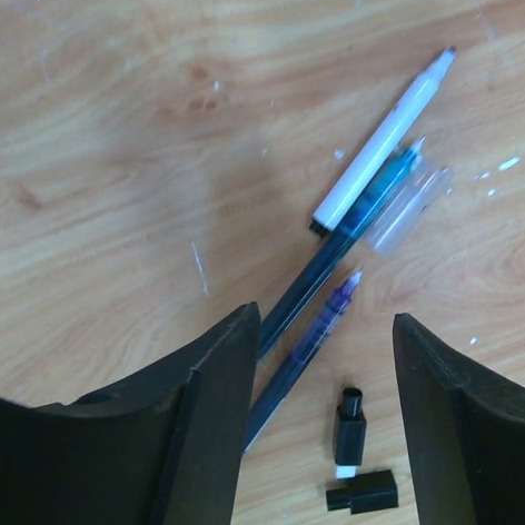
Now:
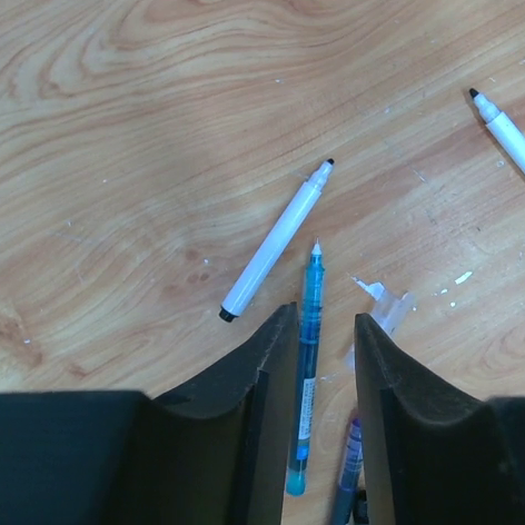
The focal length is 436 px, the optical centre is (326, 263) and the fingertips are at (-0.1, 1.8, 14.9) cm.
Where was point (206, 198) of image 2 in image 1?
out of view
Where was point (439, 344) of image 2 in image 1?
[467, 236]
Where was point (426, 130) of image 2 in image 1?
out of view
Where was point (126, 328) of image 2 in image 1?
[100, 155]
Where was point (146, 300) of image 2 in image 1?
[132, 122]
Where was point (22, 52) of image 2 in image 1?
out of view
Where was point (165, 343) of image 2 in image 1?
[149, 182]
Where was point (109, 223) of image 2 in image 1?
[95, 6]
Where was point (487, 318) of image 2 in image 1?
[523, 216]
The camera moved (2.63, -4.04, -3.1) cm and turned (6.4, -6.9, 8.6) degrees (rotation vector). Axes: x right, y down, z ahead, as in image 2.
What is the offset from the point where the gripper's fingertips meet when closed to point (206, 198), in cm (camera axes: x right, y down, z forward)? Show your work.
Match in image 1: out of view, so can't triangulate
Estimated depth ≈ 19.4 cm
Right of the camera = (x − centre x) × depth / focal length = (206 − 326) × 19.4 / 436 = -5.3 cm
Down from the camera = (y − centre y) × depth / focal length = (198 − 263) × 19.4 / 436 = -2.9 cm
Offset = (right, down, depth) − fingertips = (-5.3, -2.9, 19.4) − (-0.1, 1.8, 14.9) = (-5.2, -4.7, 4.5) cm
Would the fingertips close on that exact spot? no
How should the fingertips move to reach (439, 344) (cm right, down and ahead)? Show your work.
Match in image 1: (467, 236)
Lens distortion: small
Without the rotation = (467, 236) rotated by (-6.4, 6.9, -8.6) degrees = (525, 259)
Parallax in x = 525 − 439 = 86 px
Pixels from centre = 525 − 326 = 199 px
Depth = (focal length × move right − pixels from centre × move ahead) / parallax = (436 × 2.63 − 199 × (-3.1)) / 86 = (1146.68 − (-616.9)) / 86 = 1763.58 / 86 = 20.5 cm
Right of the camera = (x − centre x) × depth / focal length = (439 − 326) × 20.5 / 436 = 5.3 cm
Down from the camera = (y − centre y) × depth / focal length = (344 − 263) × 20.5 / 436 = 3.8 cm
Offset = (right, down, depth) − fingertips = (5.3, 3.8, 20.5) − (-0.1, 1.8, 14.9) = (5.4, 2.0, 5.6) cm
Would the fingertips close on that exact spot? no
